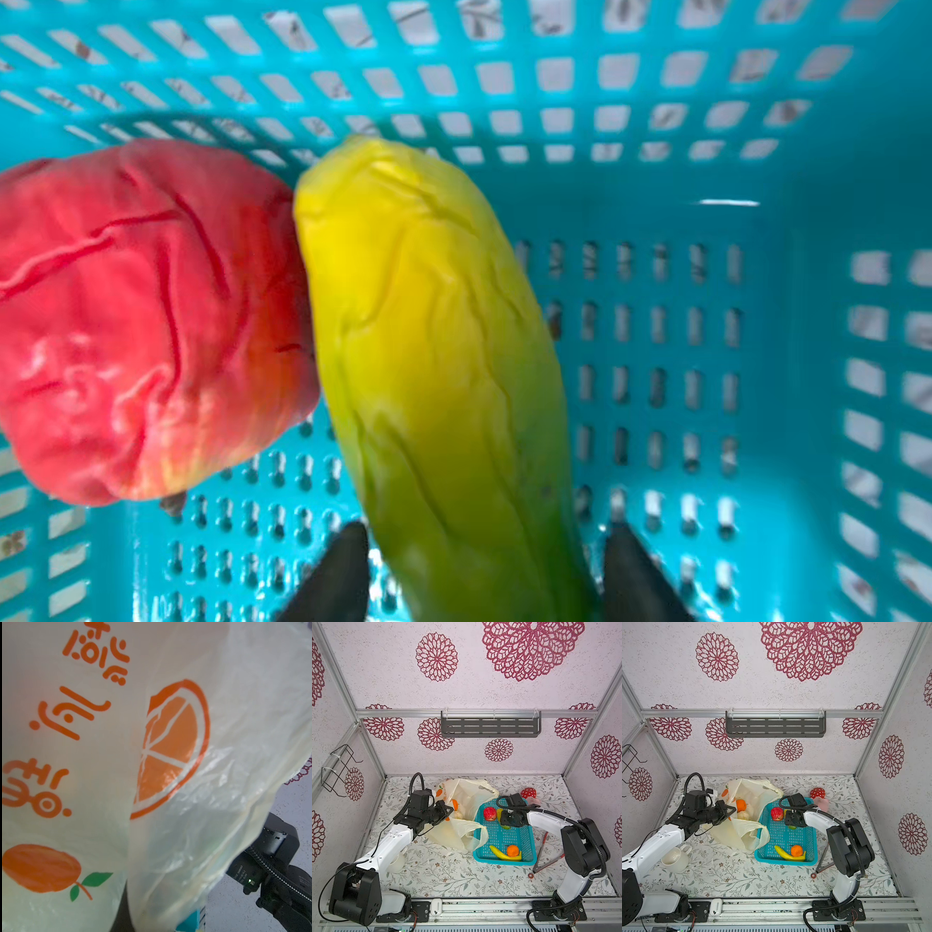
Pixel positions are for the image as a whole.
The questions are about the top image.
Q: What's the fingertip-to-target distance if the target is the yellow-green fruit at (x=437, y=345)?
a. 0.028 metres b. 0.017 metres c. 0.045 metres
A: c. 0.045 metres
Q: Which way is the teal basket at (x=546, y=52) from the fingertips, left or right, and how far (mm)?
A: right 11 millimetres
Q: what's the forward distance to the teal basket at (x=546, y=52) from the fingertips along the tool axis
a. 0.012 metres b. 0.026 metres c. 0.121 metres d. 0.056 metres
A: b. 0.026 metres
